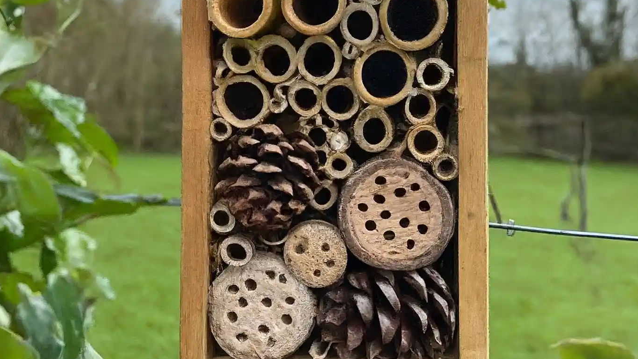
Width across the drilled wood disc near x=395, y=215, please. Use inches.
2.2

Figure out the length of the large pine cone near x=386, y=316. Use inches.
2.6

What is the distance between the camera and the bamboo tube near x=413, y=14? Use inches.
21.3

